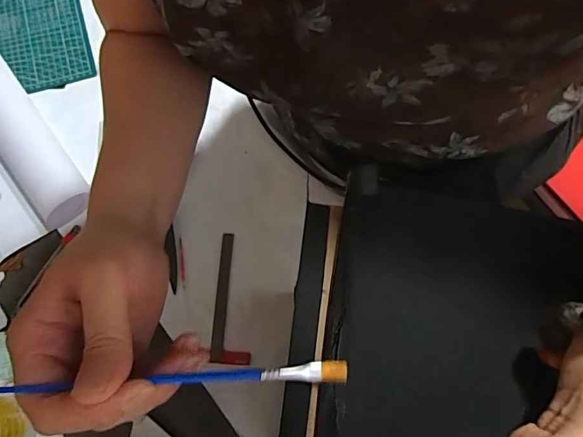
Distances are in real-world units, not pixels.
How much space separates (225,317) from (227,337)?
0.083ft

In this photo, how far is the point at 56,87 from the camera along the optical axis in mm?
691

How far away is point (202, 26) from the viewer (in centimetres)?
27.8

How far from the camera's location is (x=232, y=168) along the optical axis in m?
0.641

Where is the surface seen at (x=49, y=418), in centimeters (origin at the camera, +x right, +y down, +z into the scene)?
(-9.8, 8.1, 17.8)

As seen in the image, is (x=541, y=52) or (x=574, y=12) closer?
(x=574, y=12)

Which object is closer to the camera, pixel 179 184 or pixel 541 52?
pixel 541 52

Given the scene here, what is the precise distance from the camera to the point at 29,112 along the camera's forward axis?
65.9 centimetres

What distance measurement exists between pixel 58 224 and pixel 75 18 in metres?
0.359

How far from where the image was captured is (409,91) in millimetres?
276

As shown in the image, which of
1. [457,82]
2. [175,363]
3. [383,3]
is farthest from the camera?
[457,82]

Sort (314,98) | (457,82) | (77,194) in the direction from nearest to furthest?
(457,82), (314,98), (77,194)

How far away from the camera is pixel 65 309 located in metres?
0.208

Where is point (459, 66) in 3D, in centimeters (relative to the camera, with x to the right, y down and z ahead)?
(9.1, -8.2, 25.0)

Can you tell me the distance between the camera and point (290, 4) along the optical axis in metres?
0.233

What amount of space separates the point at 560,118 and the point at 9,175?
668mm

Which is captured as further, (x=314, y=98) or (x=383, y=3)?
(x=314, y=98)

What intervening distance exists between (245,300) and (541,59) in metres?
0.443

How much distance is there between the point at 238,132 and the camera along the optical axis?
2.136ft

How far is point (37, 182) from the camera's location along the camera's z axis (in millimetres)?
609

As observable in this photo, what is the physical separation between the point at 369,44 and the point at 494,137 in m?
0.200

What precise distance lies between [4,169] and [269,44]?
519 millimetres

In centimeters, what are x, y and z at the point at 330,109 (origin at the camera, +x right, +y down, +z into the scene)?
(2.6, -7.3, 30.6)
